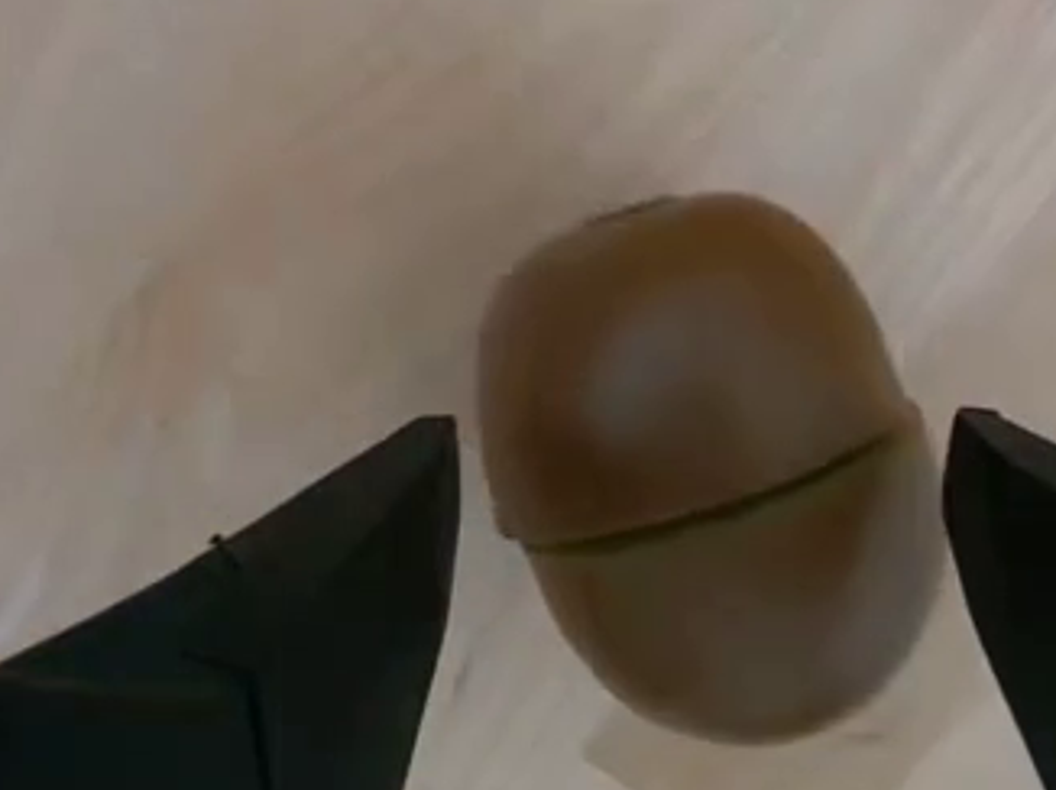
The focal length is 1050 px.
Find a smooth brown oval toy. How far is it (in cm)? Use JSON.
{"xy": [711, 471], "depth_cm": 11.0}
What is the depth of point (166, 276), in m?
0.139
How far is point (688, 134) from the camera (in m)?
0.147
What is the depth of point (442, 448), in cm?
9.6
